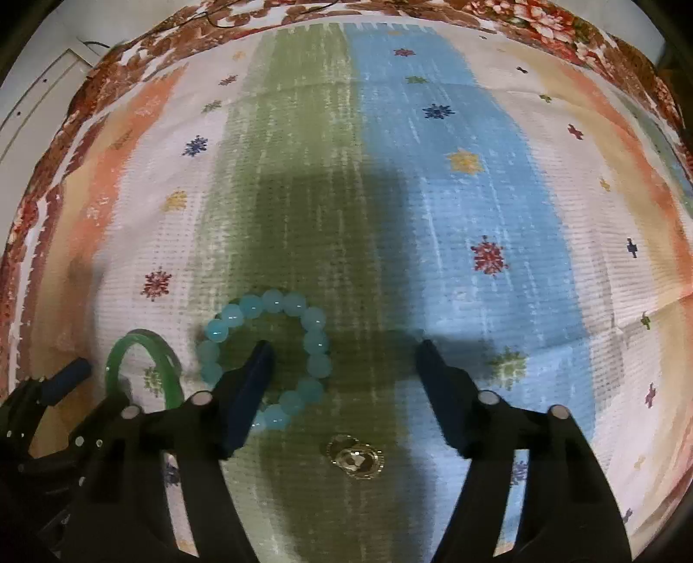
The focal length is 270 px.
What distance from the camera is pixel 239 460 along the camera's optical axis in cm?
10.0

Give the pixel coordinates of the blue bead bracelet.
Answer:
[277,346]

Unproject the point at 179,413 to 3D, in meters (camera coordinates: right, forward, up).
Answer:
(-0.053, 0.064, -0.042)

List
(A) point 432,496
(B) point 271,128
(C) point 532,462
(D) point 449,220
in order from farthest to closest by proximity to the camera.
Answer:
(B) point 271,128 → (D) point 449,220 → (A) point 432,496 → (C) point 532,462

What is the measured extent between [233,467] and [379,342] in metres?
0.10

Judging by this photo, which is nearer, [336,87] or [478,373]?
[478,373]

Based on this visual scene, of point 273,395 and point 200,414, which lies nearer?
point 200,414

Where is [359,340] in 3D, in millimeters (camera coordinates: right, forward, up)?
(6, 117, -27)

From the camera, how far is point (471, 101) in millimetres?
162

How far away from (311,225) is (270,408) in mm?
93

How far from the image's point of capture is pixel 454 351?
0.363 ft

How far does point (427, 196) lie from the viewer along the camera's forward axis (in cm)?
13.6

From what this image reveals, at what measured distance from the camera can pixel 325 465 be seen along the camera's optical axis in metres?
0.10

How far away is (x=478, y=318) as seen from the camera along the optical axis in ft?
0.37

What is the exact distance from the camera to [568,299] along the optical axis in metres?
0.11

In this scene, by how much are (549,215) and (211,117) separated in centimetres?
27.2

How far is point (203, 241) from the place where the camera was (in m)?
0.14

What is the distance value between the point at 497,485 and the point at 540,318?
0.327 feet
